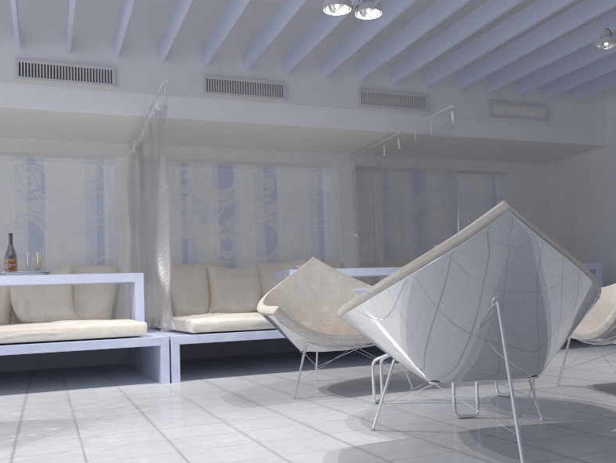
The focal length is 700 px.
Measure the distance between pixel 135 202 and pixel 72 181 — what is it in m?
0.83

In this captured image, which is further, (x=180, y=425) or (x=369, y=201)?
(x=369, y=201)

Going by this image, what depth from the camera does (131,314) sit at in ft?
18.1

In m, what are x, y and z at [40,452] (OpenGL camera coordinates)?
(-0.94, -0.77, -2.48)

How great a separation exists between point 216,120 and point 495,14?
2.36m

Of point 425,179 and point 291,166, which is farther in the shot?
point 291,166

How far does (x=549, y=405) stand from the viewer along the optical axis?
2933 mm

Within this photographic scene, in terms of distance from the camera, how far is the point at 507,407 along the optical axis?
116 inches

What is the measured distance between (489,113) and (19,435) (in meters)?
5.29

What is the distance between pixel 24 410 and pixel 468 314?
8.15 feet

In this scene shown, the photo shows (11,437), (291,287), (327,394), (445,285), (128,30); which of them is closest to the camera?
(445,285)

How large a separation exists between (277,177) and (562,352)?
10.9 feet

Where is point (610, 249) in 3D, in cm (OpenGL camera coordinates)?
(320, -19, -726)

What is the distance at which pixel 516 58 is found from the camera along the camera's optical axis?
5.86 meters

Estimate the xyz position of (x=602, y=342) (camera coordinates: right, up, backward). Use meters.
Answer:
(1.36, -0.51, -3.15)

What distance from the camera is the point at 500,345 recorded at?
85.2 inches

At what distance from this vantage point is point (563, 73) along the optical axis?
630 centimetres

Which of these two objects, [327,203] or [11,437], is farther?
[327,203]

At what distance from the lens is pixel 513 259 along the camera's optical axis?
6.68 ft

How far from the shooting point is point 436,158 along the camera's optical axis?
5.66m

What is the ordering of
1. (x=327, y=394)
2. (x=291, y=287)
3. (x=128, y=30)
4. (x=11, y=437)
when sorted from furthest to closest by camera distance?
(x=128, y=30), (x=291, y=287), (x=327, y=394), (x=11, y=437)

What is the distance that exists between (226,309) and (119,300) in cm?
96

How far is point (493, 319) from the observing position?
6.94 feet
